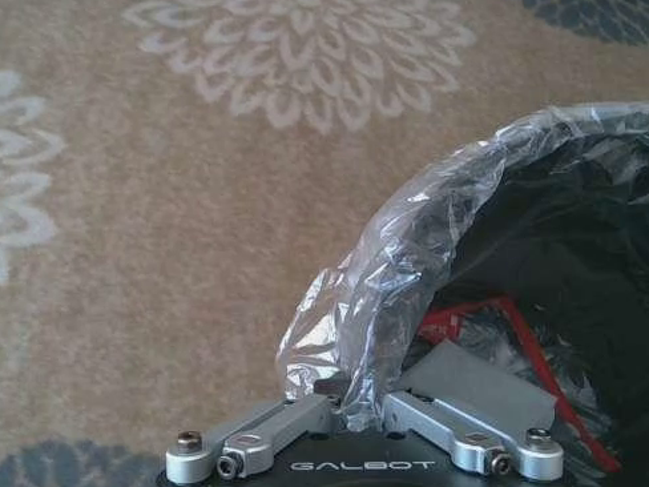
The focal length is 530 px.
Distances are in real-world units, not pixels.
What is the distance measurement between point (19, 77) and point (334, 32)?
37.3cm

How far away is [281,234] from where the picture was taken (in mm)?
534

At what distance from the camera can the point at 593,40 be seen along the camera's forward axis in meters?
0.772

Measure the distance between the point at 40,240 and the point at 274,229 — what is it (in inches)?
8.68

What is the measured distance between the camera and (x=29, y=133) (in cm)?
53.5

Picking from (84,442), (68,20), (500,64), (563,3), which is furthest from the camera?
(563,3)

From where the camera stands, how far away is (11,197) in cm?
49.9

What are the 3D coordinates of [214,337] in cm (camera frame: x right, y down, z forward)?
(-10.0, 8.6, 47.2)

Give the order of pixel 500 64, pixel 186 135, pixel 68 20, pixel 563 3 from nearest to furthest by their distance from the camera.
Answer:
pixel 186 135, pixel 68 20, pixel 500 64, pixel 563 3

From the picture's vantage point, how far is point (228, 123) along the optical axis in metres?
0.586

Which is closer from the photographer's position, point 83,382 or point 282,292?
point 83,382

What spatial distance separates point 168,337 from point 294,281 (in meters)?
0.129

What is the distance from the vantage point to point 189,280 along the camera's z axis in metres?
0.493

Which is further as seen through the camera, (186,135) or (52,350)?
(186,135)

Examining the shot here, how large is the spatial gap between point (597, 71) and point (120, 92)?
2.075 feet

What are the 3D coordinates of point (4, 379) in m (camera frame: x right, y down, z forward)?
(-0.265, 0.113, 0.423)

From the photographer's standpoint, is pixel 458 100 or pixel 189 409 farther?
pixel 458 100

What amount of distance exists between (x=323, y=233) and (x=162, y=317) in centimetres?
18.0

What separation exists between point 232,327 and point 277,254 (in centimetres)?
8.8

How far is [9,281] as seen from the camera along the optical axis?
0.462 metres

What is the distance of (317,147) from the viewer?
0.594 meters

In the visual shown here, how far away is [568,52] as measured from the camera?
0.749 metres

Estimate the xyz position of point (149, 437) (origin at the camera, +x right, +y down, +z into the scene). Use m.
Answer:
(-0.145, 0.160, 0.424)
